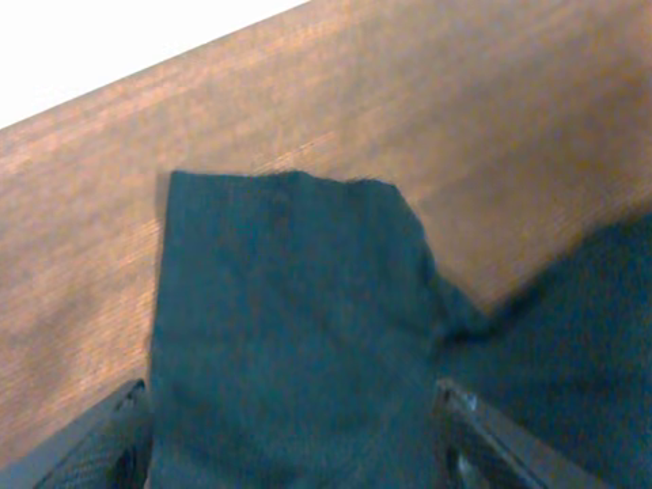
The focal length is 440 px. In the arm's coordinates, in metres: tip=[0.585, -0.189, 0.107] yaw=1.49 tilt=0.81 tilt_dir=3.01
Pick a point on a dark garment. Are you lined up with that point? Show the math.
Dark garment: at (310, 317)
Going straight down, the gripper lands at: (278, 406)
Offset right in the image ≈ 0.015 m
Offset up in the image ≈ 0.040 m
Image right, in the arm's axes = (cos(yaw), sin(yaw)) = (cos(1.49), sin(1.49)) = (0.081, 0.997)
Image up, in the arm's axes = (-sin(yaw), cos(yaw)) = (-0.997, 0.081)
Move = offset right × image right + offset up × image up = 0.015 × (0.081, 0.997) + 0.040 × (-0.997, 0.081) = (-0.039, 0.018) m
Goal = tip + move = (0.585, -0.189) + (-0.039, 0.018) = (0.546, -0.171) m
Distance to move = √((-0.039)² + 0.018²) = 0.043 m
Lined up (within 0.02 m)? 0.043 ≥ 0.02, so no
